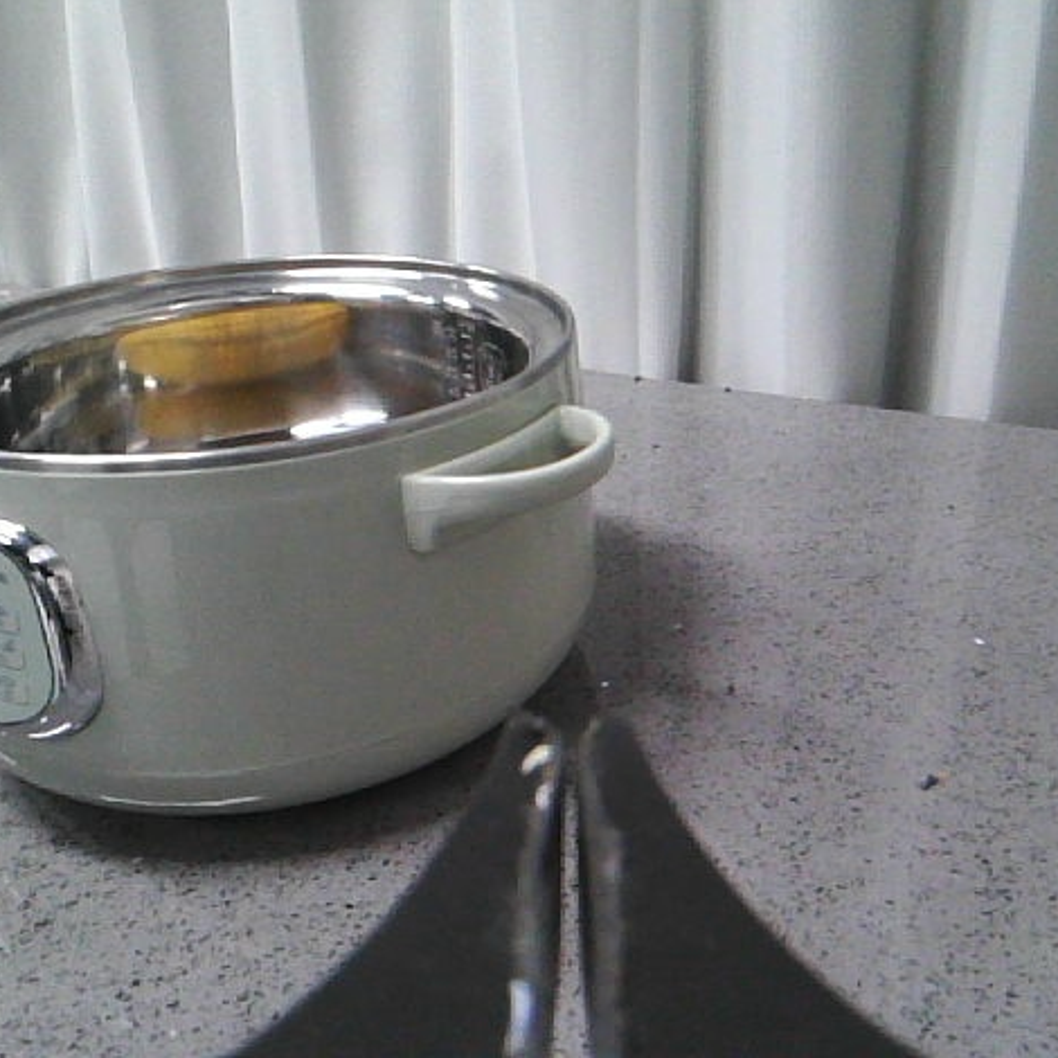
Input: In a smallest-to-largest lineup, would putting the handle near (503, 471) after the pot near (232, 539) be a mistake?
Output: Yes.
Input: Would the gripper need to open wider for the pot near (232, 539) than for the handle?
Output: Yes.
